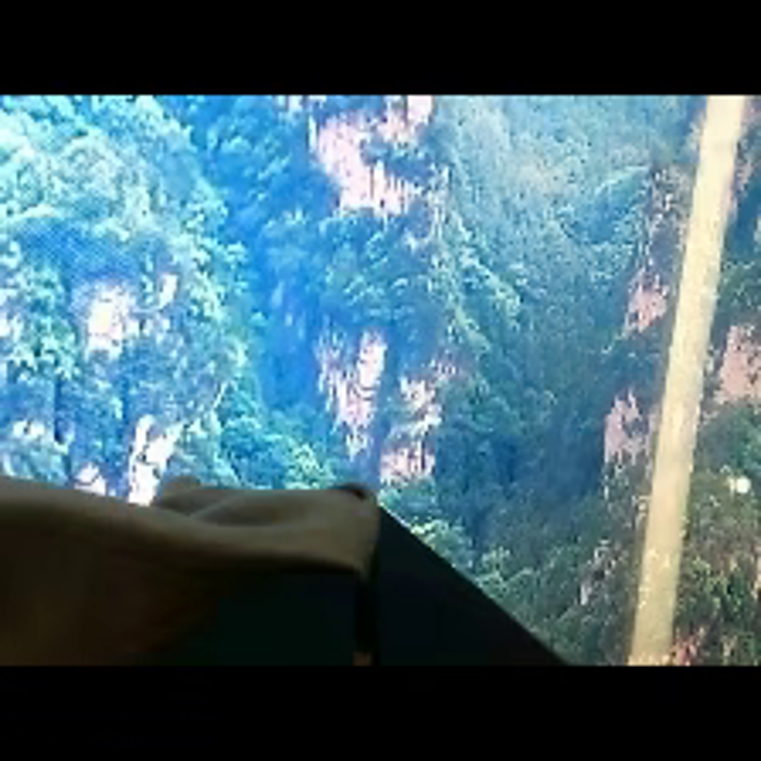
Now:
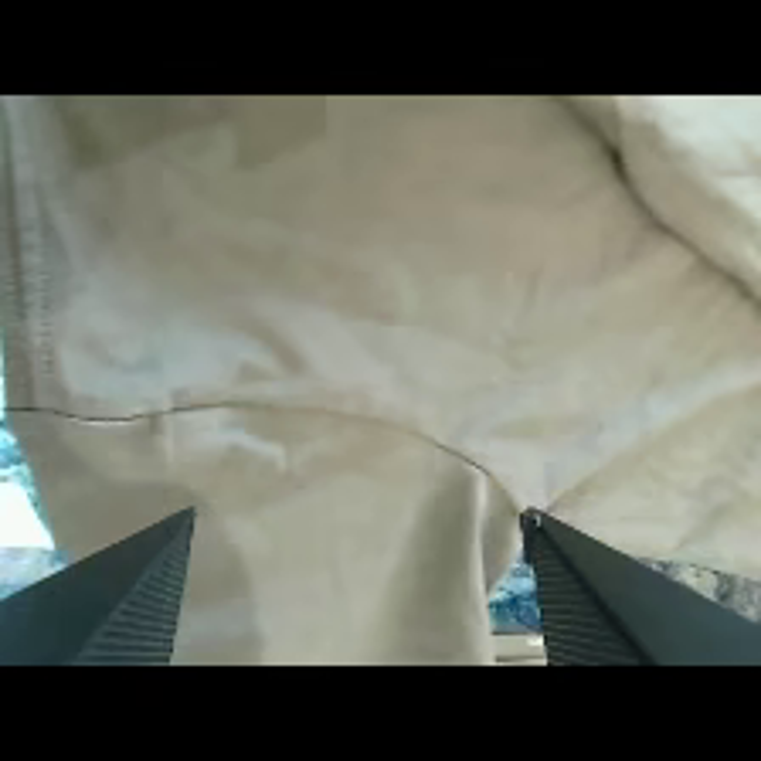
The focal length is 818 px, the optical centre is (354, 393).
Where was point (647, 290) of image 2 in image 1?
out of view
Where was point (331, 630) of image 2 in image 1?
out of view
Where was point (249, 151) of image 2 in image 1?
out of view
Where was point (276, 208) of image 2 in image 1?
out of view
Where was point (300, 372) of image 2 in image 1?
out of view
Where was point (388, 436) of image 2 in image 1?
out of view
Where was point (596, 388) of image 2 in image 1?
out of view
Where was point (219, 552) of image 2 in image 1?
out of view
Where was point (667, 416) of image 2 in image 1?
out of view
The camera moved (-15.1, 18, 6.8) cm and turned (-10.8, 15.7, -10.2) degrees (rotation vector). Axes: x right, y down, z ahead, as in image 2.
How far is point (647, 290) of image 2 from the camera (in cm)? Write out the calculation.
Same point in image 1: out of view, so can't triangulate
Depth by eye ≈ 38.7 cm
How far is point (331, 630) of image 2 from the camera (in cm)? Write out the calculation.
Same point in image 1: out of view, so can't triangulate
Depth by eye ≈ 31.1 cm
